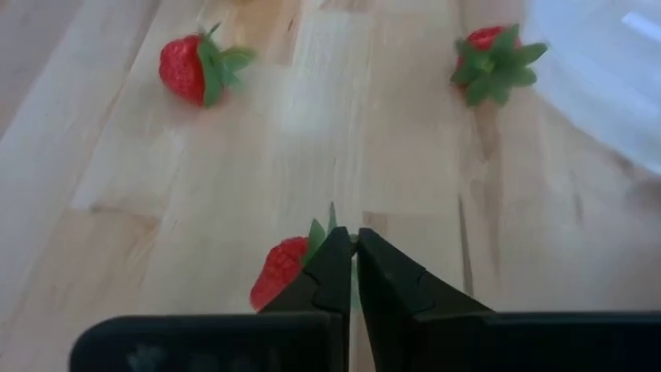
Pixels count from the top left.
**Question:** Tell me how far into the scene the surface at [227, 29] sits, measured from the camera.
**Answer:** 19 centimeters

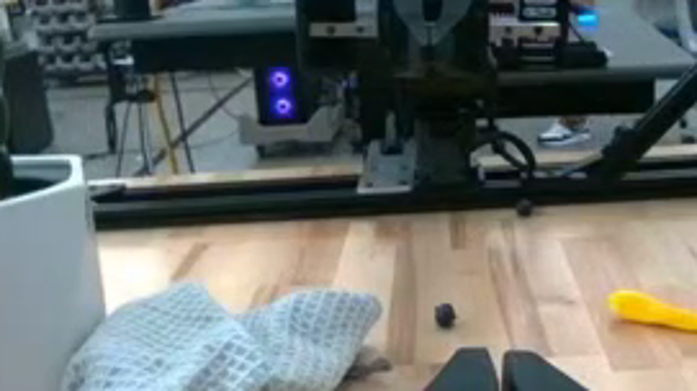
**Question:** Tell me how far into the scene the surface at [160, 65] sits, measured from the camera.
**Answer:** 117 centimeters

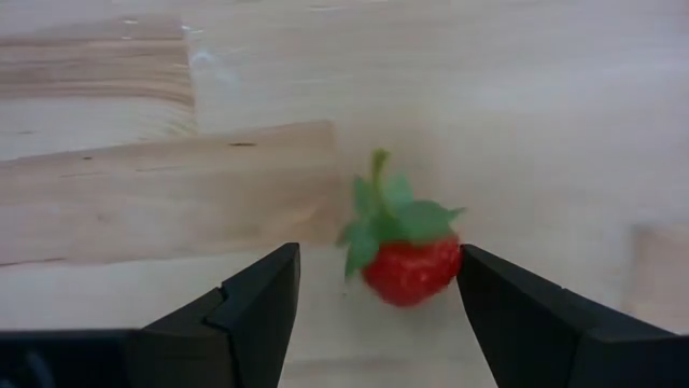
**Question:** Tell me how far into the scene the surface at [85, 344] sits, measured from the camera.
**Answer:** 4 centimeters

